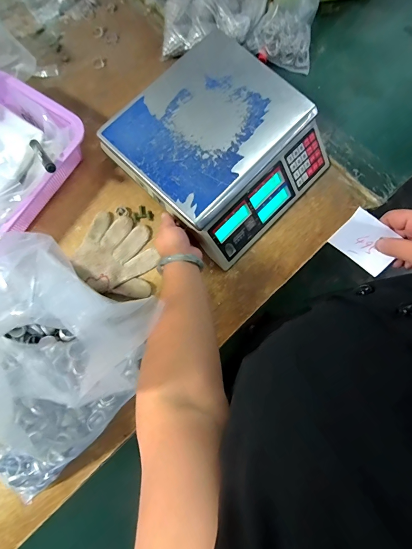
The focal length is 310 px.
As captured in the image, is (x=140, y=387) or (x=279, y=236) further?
(x=279, y=236)

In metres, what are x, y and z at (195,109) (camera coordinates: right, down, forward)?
(-0.016, -0.262, 0.493)

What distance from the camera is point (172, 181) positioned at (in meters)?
0.471

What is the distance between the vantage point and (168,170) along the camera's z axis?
474 millimetres

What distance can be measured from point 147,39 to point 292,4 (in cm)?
28.3

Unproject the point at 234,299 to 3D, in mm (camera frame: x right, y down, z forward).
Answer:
(49, 43, 534)

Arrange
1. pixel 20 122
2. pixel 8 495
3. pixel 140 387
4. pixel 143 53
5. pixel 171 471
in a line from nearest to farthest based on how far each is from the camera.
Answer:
pixel 171 471
pixel 140 387
pixel 8 495
pixel 20 122
pixel 143 53

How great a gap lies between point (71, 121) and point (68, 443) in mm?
489

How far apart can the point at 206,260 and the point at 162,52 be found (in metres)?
0.423

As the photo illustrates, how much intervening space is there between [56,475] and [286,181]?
56.7 cm

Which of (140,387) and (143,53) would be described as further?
(143,53)

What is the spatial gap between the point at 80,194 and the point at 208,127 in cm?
26.5

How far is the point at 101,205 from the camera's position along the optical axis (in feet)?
1.848

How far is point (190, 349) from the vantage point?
0.315 m

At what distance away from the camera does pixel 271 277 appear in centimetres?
53.9

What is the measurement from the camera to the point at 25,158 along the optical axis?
54.9 centimetres

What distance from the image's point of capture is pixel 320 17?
62.1 centimetres

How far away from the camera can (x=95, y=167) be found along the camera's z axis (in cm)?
58.1

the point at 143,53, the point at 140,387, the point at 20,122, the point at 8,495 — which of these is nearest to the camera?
the point at 140,387

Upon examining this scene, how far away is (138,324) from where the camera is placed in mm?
349

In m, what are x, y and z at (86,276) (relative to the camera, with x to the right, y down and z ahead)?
(-0.199, 0.003, 0.519)

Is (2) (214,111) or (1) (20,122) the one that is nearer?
(2) (214,111)

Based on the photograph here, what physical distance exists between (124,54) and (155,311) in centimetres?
55.9
